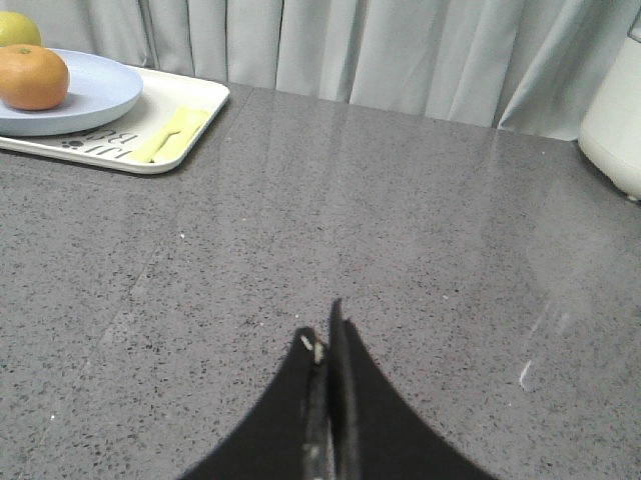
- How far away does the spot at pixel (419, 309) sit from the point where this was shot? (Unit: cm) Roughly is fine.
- The camera is 37 cm from the spot at pixel (419, 309).
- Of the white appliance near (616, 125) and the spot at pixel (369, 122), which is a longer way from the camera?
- The spot at pixel (369, 122) lies farther out.
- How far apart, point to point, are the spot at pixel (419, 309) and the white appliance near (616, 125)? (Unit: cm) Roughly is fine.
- That's roughly 39 cm.
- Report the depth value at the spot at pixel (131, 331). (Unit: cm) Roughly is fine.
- 31 cm, roughly.
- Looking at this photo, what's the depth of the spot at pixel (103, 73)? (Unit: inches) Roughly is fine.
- About 25 in.
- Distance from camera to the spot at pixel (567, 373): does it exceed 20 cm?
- Yes.
